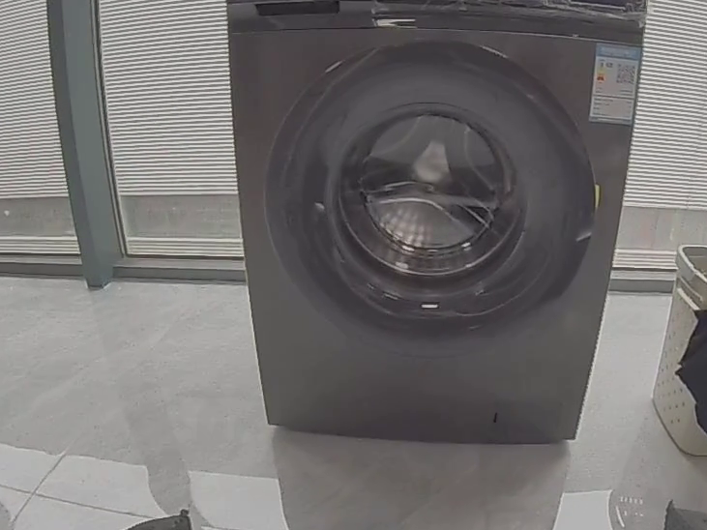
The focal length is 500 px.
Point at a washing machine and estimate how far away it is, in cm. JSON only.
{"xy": [433, 106], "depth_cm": 68.3}
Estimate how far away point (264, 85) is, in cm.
67.8
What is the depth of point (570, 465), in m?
0.868
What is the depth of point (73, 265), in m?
1.565
